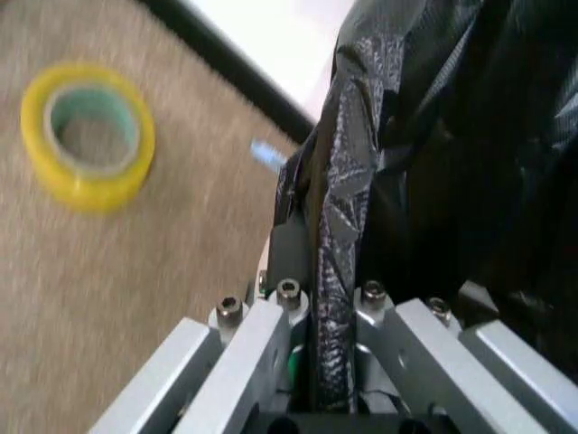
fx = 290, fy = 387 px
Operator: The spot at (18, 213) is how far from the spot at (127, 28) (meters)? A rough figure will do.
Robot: 0.24 m.
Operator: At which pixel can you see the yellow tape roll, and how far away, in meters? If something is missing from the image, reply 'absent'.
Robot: (88, 135), 0.35 m
